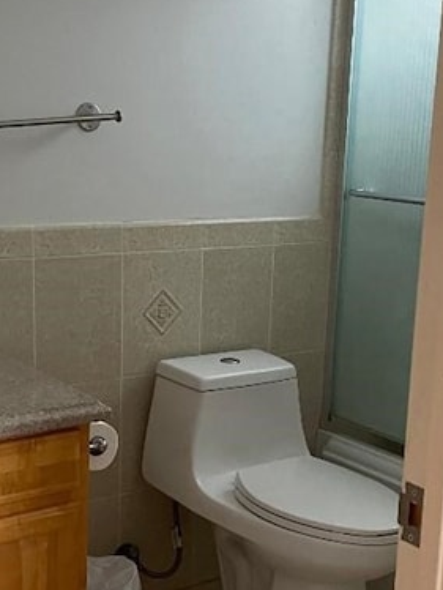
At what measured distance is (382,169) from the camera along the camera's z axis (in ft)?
9.58

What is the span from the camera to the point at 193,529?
9.48 ft

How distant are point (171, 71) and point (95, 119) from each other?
11.2 inches

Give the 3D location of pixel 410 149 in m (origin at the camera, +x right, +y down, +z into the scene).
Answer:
(0.51, -0.39, 2.83)

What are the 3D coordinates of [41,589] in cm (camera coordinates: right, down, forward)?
(-35, 58, 200)

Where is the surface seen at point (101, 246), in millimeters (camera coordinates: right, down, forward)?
(-298, -118, 2583)

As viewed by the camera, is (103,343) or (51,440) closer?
(51,440)

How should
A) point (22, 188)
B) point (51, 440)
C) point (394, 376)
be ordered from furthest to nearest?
point (394, 376)
point (22, 188)
point (51, 440)

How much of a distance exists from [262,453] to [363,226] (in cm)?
74

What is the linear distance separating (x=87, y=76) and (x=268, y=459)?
1.07 metres

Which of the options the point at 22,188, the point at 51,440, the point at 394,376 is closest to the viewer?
the point at 51,440

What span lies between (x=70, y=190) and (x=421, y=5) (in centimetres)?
108

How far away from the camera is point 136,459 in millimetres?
2732

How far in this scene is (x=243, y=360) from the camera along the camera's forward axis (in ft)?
9.03

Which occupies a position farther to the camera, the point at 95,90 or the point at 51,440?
the point at 95,90

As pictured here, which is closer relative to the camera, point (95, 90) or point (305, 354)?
point (95, 90)

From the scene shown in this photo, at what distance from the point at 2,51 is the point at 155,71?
1.35ft

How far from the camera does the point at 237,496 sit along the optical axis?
8.18 ft

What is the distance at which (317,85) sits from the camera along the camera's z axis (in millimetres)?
2948

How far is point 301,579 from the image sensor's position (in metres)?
2.42

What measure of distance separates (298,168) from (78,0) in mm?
796

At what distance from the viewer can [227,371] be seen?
2.64 meters

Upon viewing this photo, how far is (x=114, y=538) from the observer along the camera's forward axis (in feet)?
8.95
